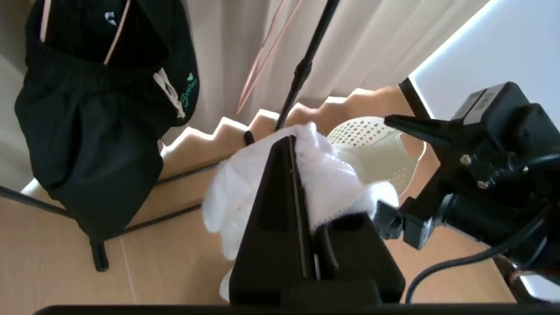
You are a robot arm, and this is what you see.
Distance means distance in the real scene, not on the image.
Pixel <185, 142> and pixel <194, 126> sit about 12 cm from each other.
Pixel <97, 86> and pixel <300, 45> sit about 79 cm from each other.
Pixel <70, 235> and pixel <489, 278> sit about 199 cm from each other.
Pixel <300, 45> sits 102 cm from the camera.
Checking pixel <70, 235> against pixel <489, 278>, the farther from the camera turns out to be pixel <489, 278>.
In the comparison between pixel <97, 86> and pixel <185, 142>, the closer to the camera is pixel <97, 86>.
Pixel <194, 126> sits 134 cm from the camera.
From the look of it, pixel <183, 68> is 69 cm from the camera.
